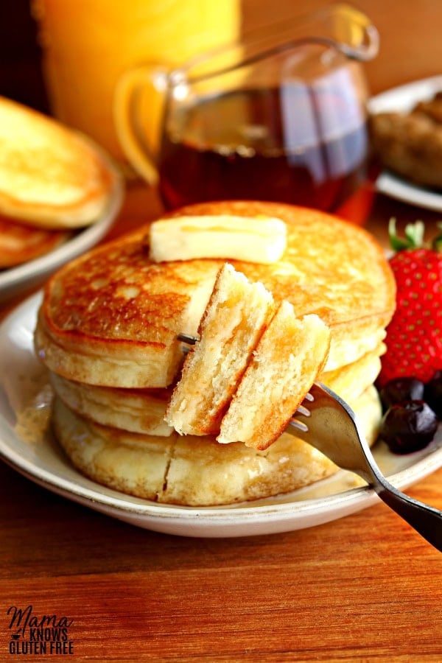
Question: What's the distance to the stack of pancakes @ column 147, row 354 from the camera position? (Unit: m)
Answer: 0.322 metres

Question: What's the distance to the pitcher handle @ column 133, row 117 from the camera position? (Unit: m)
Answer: 0.545 metres

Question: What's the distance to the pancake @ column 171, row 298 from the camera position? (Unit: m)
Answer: 0.334 metres

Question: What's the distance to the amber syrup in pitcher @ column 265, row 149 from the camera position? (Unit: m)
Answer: 0.456 metres

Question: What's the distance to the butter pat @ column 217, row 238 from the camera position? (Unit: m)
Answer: 0.346 metres

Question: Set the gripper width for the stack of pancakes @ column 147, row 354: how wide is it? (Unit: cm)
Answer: 10.2 centimetres

